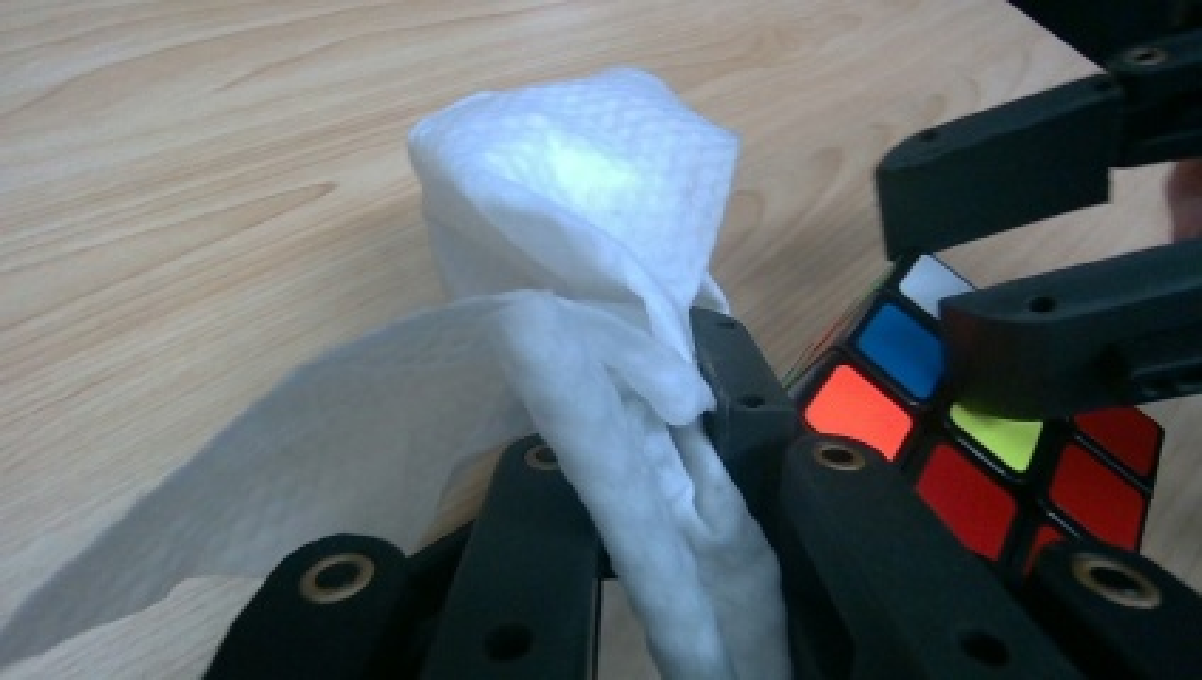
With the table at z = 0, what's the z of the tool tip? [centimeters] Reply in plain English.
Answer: The tips are 4.1 cm up.
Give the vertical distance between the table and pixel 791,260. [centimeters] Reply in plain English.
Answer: Its height is 0.0 cm.
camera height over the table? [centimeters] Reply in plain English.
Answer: It's 13.1 cm up.
